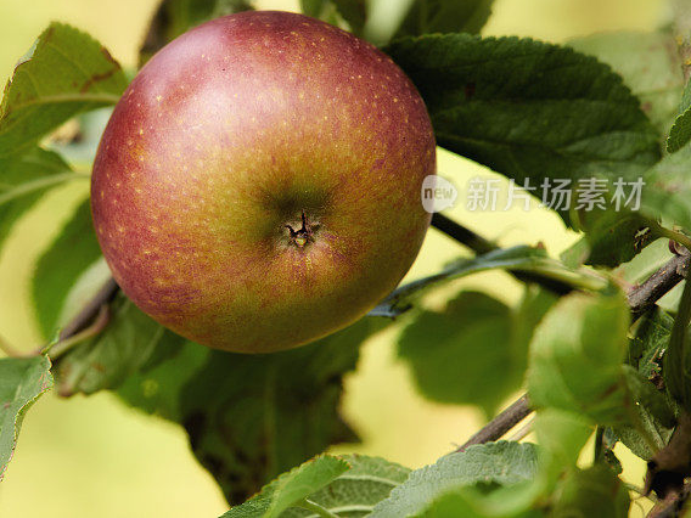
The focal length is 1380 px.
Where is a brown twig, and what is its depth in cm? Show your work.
Position in the image: (490, 246)
Edge pixels: (431, 217), (567, 293)
Span in pixels = sqrt((567 - 431)^2 + (293 - 217)^2) = 156 px
Real span ≈ 3.6 cm
Distance from the camera = focal length * real span / span in pixels = 1380 * 3.6 / 156 = 31.8 cm
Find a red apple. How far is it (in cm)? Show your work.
Position in the image: (263, 181)
Edge pixels: (134, 300), (392, 62)
Span in pixels = sqrt((392 - 134)^2 + (300 - 62)^2) = 351 px
Real span ≈ 7.1 cm
Distance from the camera = focal length * real span / span in pixels = 1380 * 7.1 / 351 = 27.9 cm
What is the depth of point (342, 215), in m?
0.278
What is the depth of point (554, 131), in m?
0.291
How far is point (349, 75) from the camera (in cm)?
27.7
